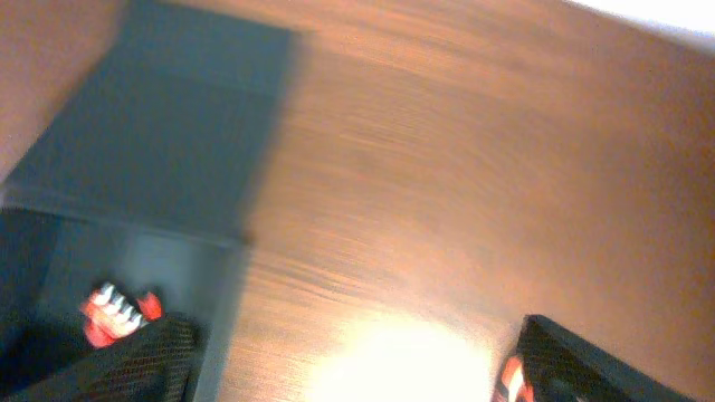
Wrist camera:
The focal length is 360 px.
* **the dark lid at (142,158) forward separation from the fingertips along the gripper's axis:** 250 millimetres
* **the dark lid at (142,158) lateral side vs the fingertips:** Left
